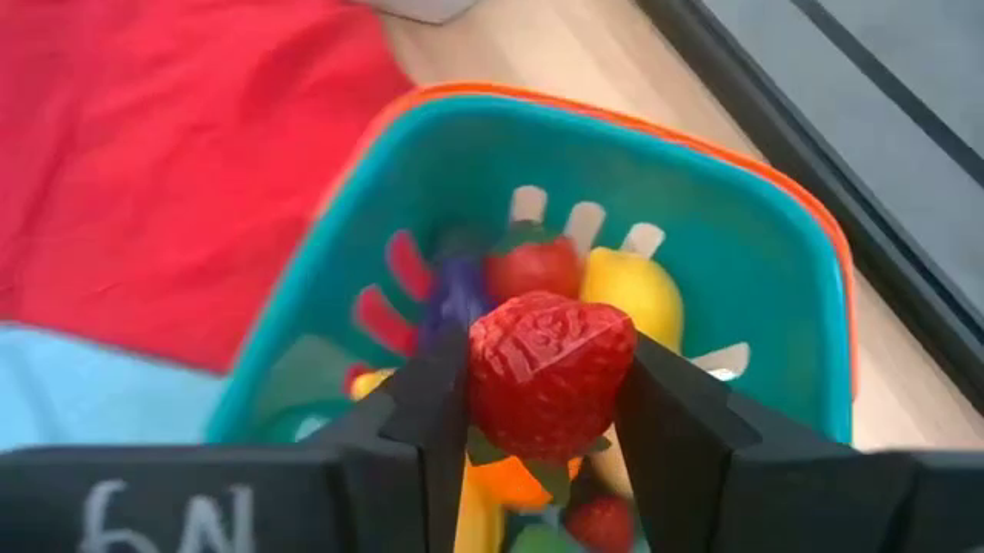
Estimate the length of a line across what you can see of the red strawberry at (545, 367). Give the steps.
Actual size: about 3.2 cm
Edges: (526, 460), (561, 296)
Size in the image = sqrt((561 - 526)^2 + (460 - 296)^2) = 168 px
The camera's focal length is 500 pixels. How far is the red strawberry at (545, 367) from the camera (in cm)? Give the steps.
Depth = focal length * actual size / size in the image = 500 * 3.2 / 168 = 9.5 cm
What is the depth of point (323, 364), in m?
0.176
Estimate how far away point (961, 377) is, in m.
0.237
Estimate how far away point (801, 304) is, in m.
0.158
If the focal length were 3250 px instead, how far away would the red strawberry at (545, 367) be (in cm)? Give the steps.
Depth = focal length * actual size / size in the image = 3250 * 3.2 / 168 = 61.9 cm
